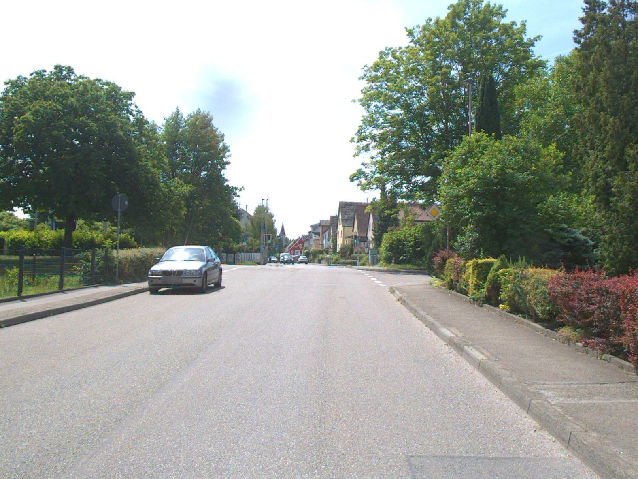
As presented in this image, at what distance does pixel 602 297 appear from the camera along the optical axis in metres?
8.10

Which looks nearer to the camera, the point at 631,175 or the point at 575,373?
the point at 575,373

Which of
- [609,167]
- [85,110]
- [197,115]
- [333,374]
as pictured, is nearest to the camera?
[333,374]

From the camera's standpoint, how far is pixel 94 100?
32.7m

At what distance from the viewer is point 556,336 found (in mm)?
9603

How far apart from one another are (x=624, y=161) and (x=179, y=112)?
169 ft

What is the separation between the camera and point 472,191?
17.1 m

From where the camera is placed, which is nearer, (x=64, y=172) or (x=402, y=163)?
(x=64, y=172)

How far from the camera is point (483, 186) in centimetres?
1668

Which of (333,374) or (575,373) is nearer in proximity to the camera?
(575,373)

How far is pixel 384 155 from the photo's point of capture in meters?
44.7

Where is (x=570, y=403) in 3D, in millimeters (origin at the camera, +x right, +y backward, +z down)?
(2258, -5793, 1399)

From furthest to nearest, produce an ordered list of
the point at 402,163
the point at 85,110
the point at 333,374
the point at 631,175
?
the point at 402,163, the point at 85,110, the point at 631,175, the point at 333,374

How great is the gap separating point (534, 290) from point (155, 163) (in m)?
26.7

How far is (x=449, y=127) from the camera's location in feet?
132

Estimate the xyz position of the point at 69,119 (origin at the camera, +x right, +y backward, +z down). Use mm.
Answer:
(-11609, -30838, -5327)

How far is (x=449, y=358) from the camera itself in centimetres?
881

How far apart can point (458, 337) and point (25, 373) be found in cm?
585

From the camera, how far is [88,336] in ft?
35.6

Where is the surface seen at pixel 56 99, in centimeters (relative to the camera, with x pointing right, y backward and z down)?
(-1345, -3409, -683)

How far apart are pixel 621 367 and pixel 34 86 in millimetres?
31816

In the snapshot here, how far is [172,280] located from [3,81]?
19.5 meters

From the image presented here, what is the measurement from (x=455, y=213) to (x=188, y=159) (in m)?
50.0
